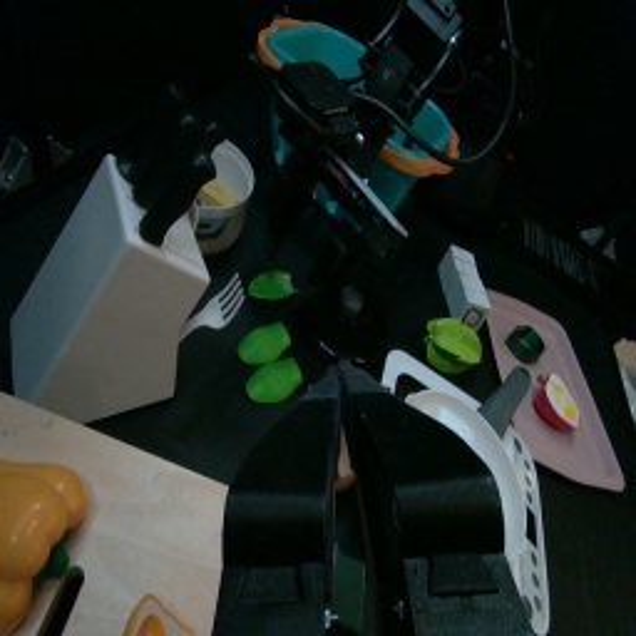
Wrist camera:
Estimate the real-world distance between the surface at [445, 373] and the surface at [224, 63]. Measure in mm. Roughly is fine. 580
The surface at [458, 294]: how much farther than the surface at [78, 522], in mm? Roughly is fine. 357
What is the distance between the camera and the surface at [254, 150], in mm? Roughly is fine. 591
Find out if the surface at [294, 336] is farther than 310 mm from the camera Yes
